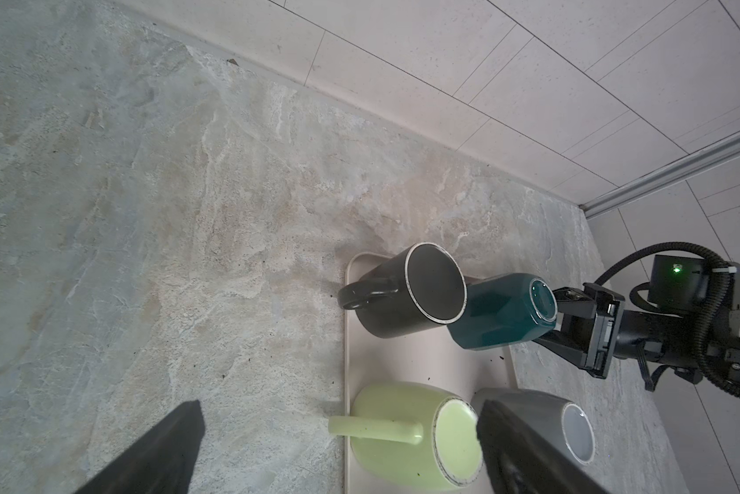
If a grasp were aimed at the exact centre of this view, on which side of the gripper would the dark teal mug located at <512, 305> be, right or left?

right

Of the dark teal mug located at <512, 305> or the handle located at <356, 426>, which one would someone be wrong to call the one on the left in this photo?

the dark teal mug

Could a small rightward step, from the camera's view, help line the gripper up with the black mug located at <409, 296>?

yes

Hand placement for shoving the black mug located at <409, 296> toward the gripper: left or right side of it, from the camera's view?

right

